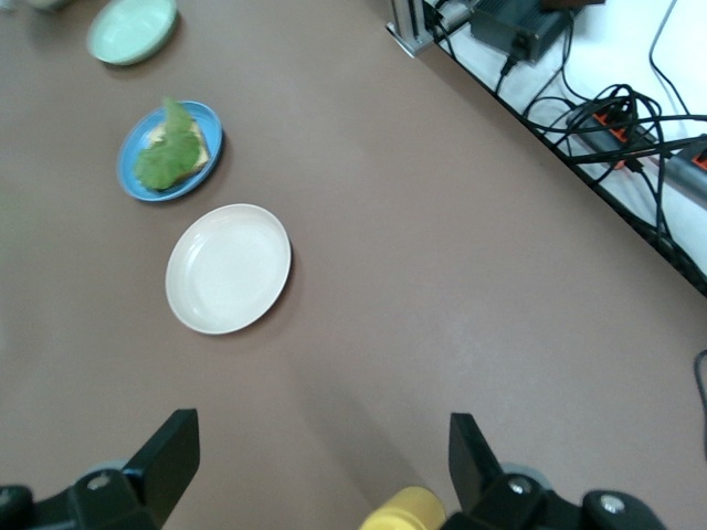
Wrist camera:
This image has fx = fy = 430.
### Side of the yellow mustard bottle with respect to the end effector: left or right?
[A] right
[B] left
A

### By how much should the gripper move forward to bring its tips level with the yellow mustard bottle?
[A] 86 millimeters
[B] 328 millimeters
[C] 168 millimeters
C

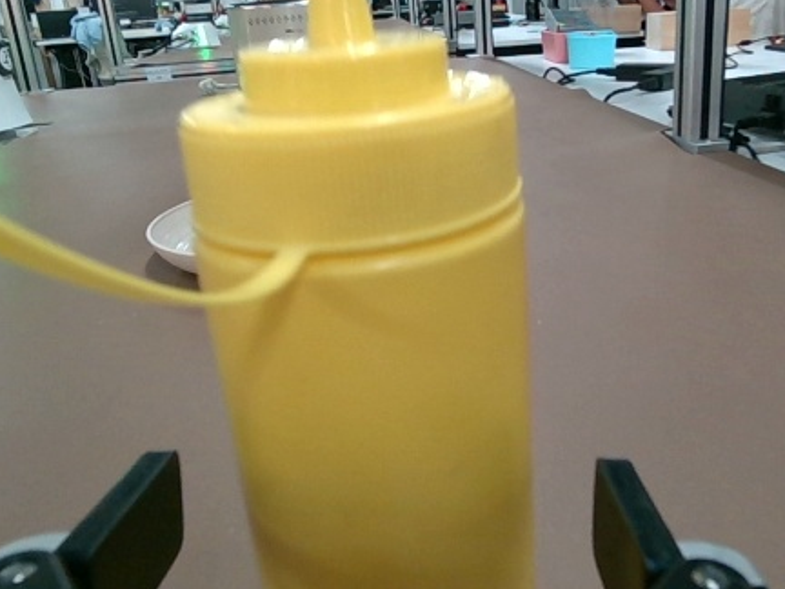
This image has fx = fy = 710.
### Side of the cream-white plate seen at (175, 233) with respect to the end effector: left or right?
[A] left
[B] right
A

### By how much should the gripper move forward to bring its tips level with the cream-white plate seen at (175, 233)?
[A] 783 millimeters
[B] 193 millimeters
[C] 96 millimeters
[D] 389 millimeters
D

